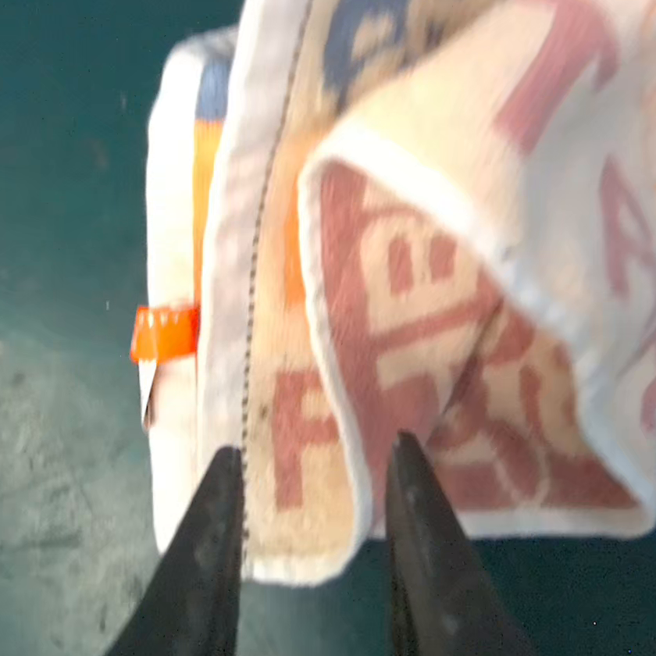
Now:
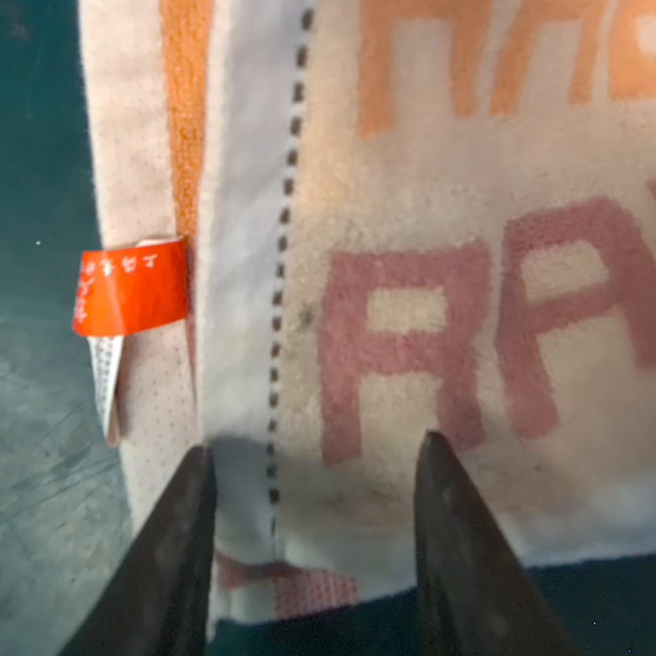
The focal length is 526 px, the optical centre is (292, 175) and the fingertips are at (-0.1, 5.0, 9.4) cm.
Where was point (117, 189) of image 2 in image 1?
[160, 272]
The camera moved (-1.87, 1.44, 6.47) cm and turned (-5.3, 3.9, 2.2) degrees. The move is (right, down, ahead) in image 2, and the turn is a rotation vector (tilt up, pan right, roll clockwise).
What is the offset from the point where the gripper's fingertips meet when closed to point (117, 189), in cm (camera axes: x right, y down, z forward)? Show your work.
Same point in image 1: (160, 272)
Lens distortion: small, but non-square pixels can throw off triangulation
Estimated depth: about 10.7 cm
Right of the camera = (x - centre x) * depth / focal length = (117 - 292) * 10.7 / 526 = -3.6 cm
Down from the camera = (y - centre y) * depth / focal length = (189 - 175) * 10.7 / 526 = 0.3 cm
Offset = (right, down, depth) - fingertips = (-3.6, 0.3, 10.7) - (-0.1, 5.0, 9.4) = (-3.5, -4.7, 1.3) cm
Would the fingertips close on that exact spot? no
